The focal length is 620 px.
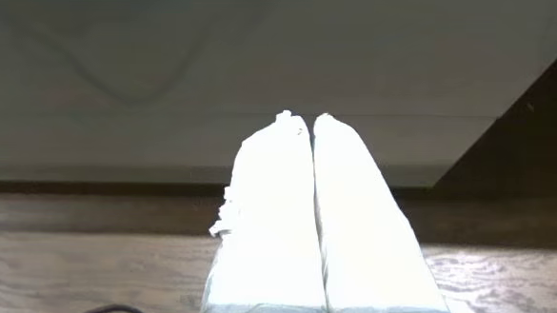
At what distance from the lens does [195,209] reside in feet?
2.872

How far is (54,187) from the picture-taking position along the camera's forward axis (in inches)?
34.82

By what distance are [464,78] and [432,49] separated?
0.058 metres

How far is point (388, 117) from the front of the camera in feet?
1.809

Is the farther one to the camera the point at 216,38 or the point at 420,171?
the point at 420,171

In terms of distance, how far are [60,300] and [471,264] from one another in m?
0.570

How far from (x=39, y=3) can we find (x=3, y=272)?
0.593 m

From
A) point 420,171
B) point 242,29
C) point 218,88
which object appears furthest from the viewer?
point 420,171

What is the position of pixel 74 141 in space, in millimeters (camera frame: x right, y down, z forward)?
(-211, -16, 629)

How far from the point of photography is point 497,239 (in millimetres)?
850

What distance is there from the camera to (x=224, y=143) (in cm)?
62.9

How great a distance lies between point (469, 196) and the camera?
868mm

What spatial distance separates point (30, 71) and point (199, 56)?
136 mm

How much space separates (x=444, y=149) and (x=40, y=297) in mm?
579

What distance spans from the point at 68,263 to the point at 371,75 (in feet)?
1.884

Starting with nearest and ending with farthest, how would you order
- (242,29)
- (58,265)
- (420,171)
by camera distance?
(242,29), (420,171), (58,265)

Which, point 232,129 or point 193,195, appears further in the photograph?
point 193,195

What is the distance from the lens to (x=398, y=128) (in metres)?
0.579

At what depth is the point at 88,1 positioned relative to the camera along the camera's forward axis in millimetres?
373

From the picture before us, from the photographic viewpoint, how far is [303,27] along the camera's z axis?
1.309 ft

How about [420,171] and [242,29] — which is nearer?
[242,29]

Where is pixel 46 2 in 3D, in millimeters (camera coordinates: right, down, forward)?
(-143, -95, 374)

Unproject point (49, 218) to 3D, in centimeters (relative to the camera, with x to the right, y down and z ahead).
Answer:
(-33.2, 9.0, 87.2)
